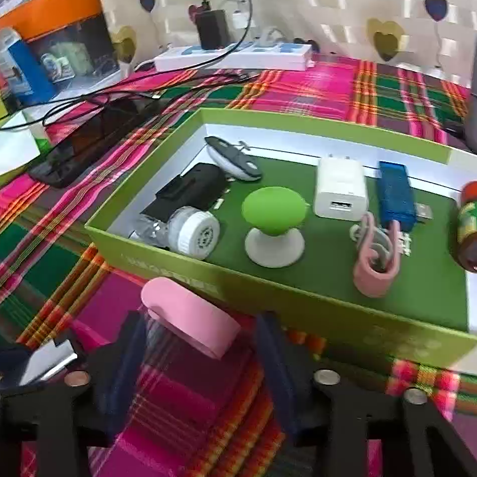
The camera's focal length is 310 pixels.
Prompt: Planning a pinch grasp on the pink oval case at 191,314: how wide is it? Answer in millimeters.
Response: 20

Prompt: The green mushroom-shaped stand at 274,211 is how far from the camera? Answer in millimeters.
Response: 150

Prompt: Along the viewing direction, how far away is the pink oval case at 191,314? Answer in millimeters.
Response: 133

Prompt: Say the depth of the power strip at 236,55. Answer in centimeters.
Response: 39.5

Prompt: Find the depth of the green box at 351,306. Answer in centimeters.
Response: 10.3

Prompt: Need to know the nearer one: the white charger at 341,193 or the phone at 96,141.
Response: white charger

